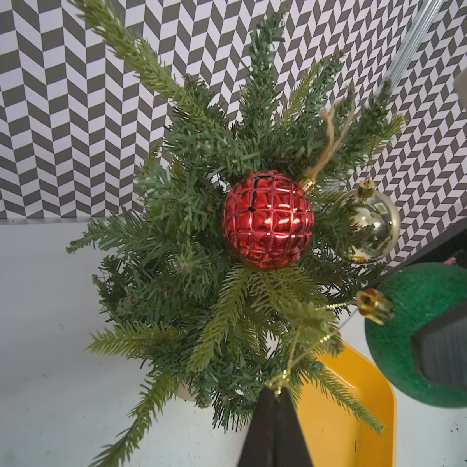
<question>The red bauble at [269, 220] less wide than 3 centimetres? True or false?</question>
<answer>False</answer>
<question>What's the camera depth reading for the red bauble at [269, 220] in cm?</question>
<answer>14.5 centimetres</answer>
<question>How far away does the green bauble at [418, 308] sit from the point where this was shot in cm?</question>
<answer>9.9 centimetres</answer>
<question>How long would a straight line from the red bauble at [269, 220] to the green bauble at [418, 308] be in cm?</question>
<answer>7.8 centimetres</answer>
